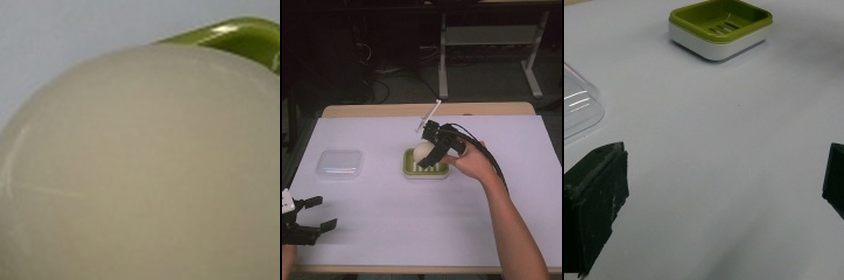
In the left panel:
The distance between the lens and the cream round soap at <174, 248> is 7.2 centimetres.
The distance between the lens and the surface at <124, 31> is 21.0 centimetres.
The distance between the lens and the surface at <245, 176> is 7.4 centimetres.
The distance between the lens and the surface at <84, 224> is 7.2 centimetres.
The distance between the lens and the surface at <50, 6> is 21.3 centimetres.
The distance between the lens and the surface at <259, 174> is 7.4 centimetres.
